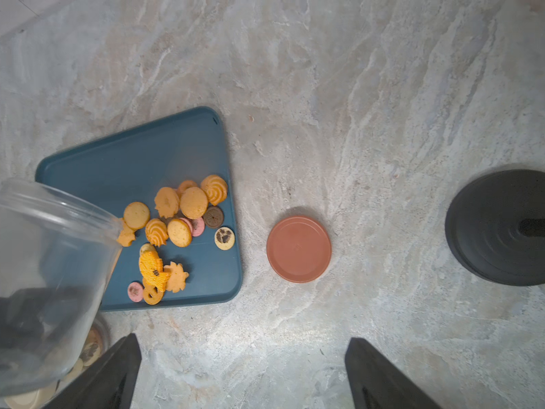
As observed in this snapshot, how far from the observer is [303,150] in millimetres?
324

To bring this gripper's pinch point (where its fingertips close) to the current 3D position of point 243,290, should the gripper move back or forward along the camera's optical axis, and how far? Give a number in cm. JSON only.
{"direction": "forward", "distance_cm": 23.2}

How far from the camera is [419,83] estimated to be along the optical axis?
1.014 feet

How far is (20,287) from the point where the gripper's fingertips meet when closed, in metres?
0.13

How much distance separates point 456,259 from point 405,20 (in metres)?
0.27

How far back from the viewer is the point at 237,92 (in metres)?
0.34

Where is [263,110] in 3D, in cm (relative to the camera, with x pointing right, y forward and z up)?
(-1.6, 33.5, 12.4)

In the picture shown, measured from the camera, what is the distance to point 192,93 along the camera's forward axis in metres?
0.35

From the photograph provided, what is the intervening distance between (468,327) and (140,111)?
526 mm

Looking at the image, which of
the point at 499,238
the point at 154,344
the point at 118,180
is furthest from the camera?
the point at 118,180

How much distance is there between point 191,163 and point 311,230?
0.20m

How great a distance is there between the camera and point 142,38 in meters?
0.37

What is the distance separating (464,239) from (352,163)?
0.14 m

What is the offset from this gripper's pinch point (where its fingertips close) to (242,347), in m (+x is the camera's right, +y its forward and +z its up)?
(-0.032, 0.227, -0.136)

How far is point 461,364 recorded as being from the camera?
28.4cm

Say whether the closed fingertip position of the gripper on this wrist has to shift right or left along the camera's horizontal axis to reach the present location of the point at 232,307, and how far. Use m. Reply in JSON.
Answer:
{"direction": "left", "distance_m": 0.048}

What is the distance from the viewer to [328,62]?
1.070 feet

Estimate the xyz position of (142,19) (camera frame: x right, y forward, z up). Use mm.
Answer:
(-220, 374, 290)

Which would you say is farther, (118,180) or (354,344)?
(118,180)

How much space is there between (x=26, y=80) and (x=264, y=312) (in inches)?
24.25

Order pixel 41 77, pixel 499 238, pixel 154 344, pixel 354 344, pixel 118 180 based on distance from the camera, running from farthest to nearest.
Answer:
pixel 41 77 > pixel 118 180 > pixel 154 344 > pixel 499 238 > pixel 354 344

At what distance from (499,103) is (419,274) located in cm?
19.6

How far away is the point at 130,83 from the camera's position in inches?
14.53

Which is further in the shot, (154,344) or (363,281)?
(154,344)

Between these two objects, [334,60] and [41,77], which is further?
[41,77]

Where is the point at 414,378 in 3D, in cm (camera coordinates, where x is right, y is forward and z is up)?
(16.7, 28.9, -19.3)

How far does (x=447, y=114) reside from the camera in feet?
0.99
